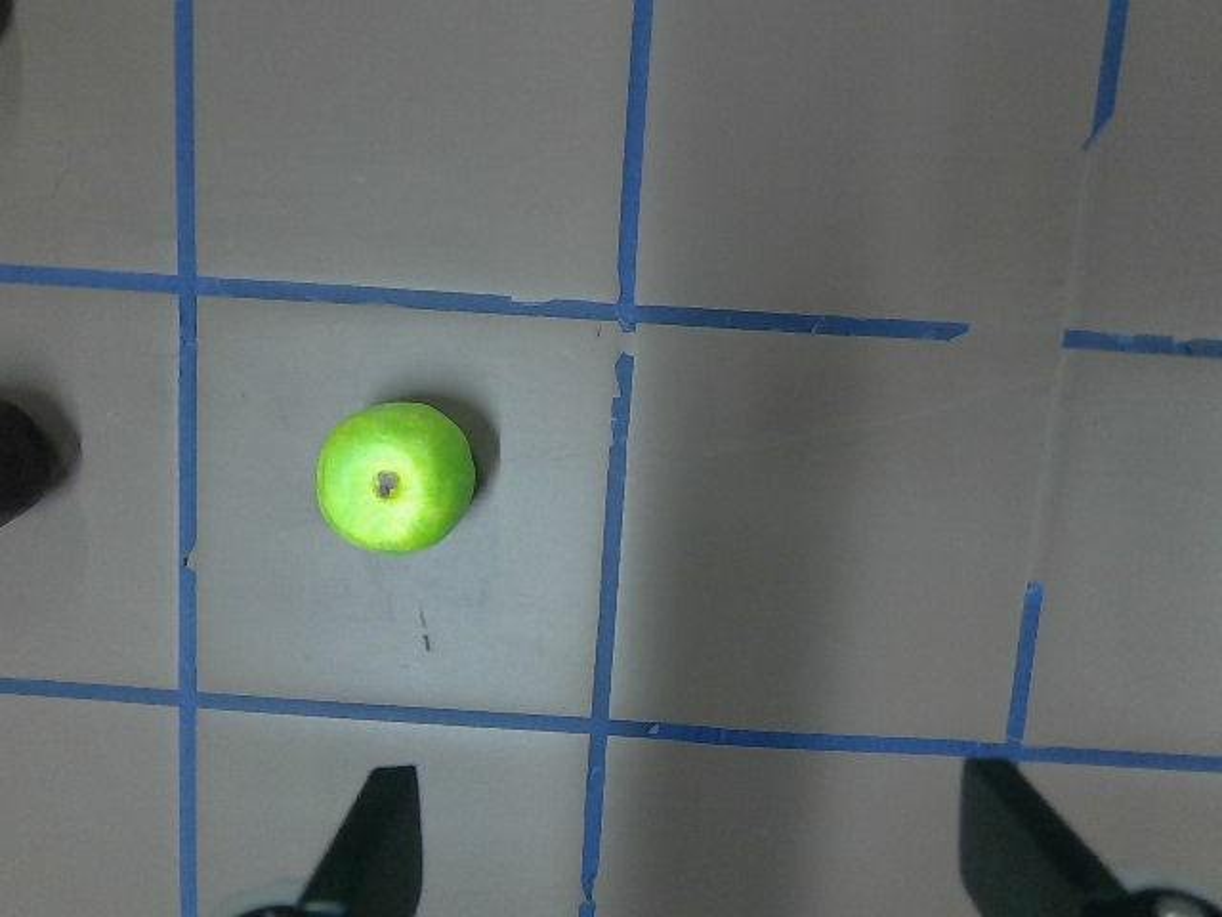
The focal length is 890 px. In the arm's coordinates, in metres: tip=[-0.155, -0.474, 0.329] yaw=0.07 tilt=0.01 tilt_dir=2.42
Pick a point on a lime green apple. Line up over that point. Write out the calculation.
Lime green apple: at (396, 469)
Spot straight below the gripper: (647, 501)
Gap right in the image ≈ -0.121 m
Gap up in the image ≈ 0.029 m
Image right, in the arm's axes = (cos(yaw), sin(yaw)) = (cos(0.07), sin(0.07)) = (0.998, 0.070)
Image up, in the arm's axes = (-sin(yaw), cos(yaw)) = (-0.070, 0.998)
Move = gap right × image right + gap up × image up = -0.121 × (0.998, 0.070) + 0.029 × (-0.070, 0.998) = (-0.123, 0.020) m
Goal = tip + move = (-0.155, -0.474) + (-0.123, 0.020) = (-0.278, -0.454) m
Distance to move = √((-0.123)² + 0.020²) = 0.125 m
Lined up before moving (within 0.02 m)? 0.125 ≥ 0.02, so no
